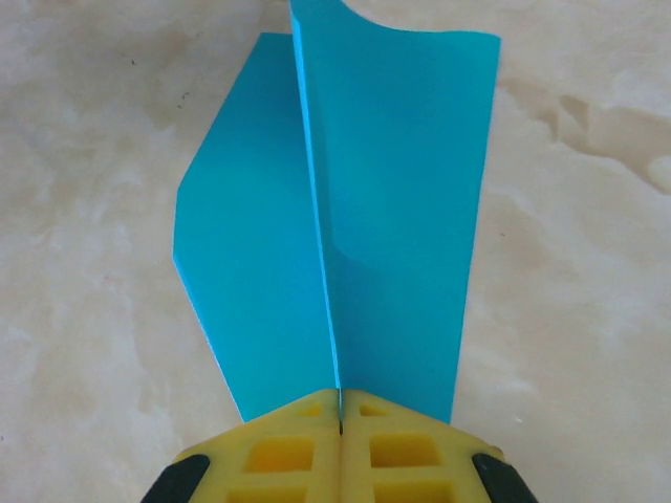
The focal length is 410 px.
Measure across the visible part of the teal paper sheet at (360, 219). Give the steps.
Physical span ≈ 9.8 cm
Opposite edges: (178, 195), (473, 234)
Span in the image = √((473 - 178)² + (234 - 195)²) = 298 px
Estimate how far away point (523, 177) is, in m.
0.13
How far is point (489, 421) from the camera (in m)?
0.10
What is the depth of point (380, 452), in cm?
7.2
